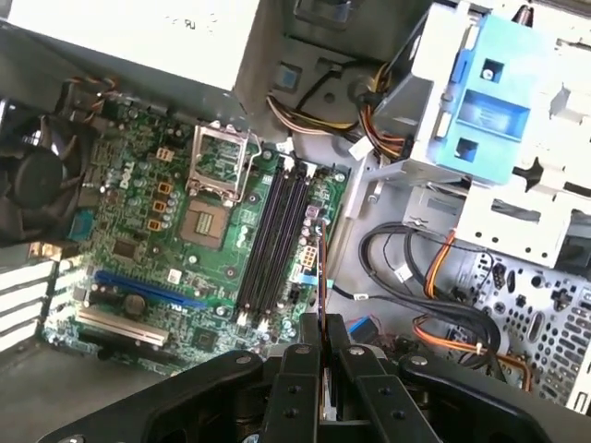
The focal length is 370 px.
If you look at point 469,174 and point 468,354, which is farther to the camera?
point 468,354

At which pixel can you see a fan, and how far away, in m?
(37, 176), 0.246 m

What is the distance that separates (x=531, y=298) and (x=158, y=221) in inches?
12.64

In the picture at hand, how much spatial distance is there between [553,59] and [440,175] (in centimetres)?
8.5

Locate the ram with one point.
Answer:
(320, 276)

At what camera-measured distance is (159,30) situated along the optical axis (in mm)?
199

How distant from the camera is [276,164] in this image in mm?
334

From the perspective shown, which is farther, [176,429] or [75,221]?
[75,221]

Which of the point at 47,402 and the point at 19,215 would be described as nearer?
the point at 19,215

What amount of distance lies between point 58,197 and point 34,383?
0.527ft

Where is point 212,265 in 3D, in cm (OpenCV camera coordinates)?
(-8.1, 3.8, 35.3)

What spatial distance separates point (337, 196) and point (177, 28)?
0.651 feet

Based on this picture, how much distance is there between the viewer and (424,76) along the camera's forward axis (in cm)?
19.9

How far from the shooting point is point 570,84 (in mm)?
200

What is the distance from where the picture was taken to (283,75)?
348 millimetres

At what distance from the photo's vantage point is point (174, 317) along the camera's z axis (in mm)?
356

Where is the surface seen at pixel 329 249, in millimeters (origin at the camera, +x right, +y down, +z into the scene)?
(32, 23, 361)

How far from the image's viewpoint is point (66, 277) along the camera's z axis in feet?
1.157

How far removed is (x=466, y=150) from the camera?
0.199 m
